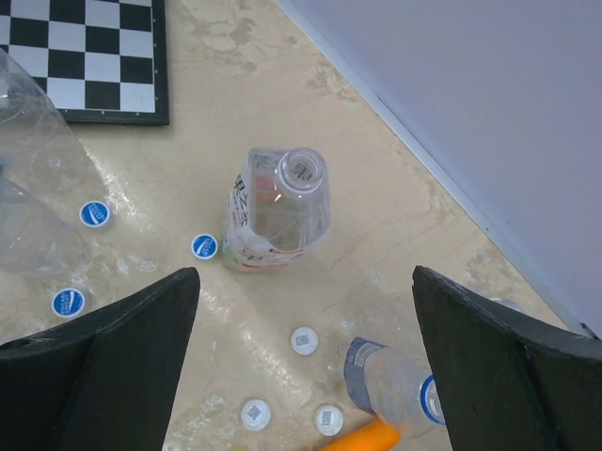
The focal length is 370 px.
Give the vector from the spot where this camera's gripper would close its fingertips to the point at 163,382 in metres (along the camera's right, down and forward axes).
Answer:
(-0.043, 0.029, -0.037)

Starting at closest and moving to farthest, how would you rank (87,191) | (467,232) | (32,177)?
(32,177) → (87,191) → (467,232)

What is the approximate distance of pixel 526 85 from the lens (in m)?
0.401

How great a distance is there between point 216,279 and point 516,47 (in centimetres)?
40.7

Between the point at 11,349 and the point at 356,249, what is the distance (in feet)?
1.399

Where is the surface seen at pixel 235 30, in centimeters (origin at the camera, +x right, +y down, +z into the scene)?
(-9.9, -27.3, 49.9)

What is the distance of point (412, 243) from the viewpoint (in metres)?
0.505

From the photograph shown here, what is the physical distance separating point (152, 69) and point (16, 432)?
453 millimetres

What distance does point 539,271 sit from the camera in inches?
22.00

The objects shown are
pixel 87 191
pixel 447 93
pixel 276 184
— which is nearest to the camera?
pixel 276 184

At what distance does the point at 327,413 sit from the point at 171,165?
0.335m

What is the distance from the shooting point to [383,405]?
287mm

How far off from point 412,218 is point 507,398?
45.1cm

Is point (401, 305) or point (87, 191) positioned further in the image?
point (401, 305)

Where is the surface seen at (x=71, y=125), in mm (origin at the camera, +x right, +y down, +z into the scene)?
(-264, -118, 407)

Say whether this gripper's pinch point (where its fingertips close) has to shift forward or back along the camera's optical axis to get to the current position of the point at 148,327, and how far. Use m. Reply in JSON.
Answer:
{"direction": "back", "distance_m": 0.047}

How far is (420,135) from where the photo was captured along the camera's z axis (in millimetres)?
547

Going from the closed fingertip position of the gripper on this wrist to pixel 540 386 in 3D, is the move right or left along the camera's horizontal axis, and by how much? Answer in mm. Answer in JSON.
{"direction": "right", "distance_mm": 44}

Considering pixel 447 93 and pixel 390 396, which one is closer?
pixel 390 396

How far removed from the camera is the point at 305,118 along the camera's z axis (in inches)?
19.68

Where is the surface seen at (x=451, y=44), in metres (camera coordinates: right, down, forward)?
(0.167, -0.218, 0.428)

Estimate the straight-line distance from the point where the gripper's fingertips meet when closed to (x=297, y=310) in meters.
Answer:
0.297

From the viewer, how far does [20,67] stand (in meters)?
0.265

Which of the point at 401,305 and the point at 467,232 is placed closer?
the point at 401,305

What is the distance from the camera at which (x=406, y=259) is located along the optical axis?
1.630 ft

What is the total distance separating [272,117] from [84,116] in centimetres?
21.6

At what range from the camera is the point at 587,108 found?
1.232ft
